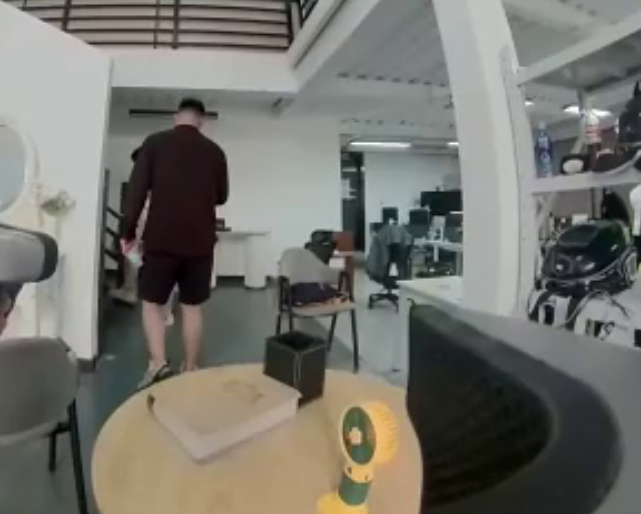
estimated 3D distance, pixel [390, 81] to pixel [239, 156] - 2.3 m.
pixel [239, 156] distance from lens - 4.6 m.
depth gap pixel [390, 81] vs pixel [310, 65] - 1.0 m.
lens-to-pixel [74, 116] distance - 1.6 m.
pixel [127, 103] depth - 3.7 m.
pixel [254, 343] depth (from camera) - 2.9 m.
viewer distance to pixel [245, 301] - 4.2 m.
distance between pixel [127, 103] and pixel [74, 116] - 2.7 m.
